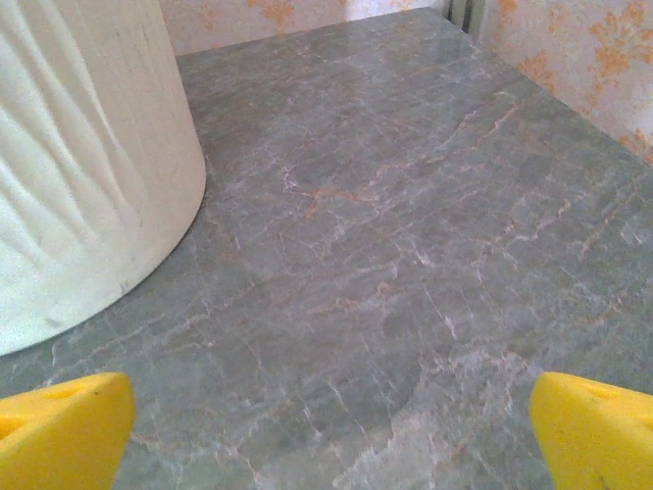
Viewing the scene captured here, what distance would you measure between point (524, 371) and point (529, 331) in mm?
21

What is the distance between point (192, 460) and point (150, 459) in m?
0.017

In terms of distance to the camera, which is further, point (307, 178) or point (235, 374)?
point (307, 178)

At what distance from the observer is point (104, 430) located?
3.26 inches

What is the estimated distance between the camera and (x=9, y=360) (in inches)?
7.63

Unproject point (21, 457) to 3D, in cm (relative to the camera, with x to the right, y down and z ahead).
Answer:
(-4.8, 3.4, 6.2)

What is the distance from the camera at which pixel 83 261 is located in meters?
0.184

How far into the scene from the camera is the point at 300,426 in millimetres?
164

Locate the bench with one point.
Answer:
(408,226)

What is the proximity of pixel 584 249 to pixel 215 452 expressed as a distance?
8.13 inches

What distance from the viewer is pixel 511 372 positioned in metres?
0.172

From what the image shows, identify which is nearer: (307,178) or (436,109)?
(307,178)

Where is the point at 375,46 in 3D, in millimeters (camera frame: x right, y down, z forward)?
(45, -193, 393)

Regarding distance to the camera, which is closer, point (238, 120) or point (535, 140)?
point (535, 140)

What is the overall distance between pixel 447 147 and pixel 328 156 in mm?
84

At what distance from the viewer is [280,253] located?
22.6 centimetres

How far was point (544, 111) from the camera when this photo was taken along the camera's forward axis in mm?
299

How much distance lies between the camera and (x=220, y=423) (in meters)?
0.167
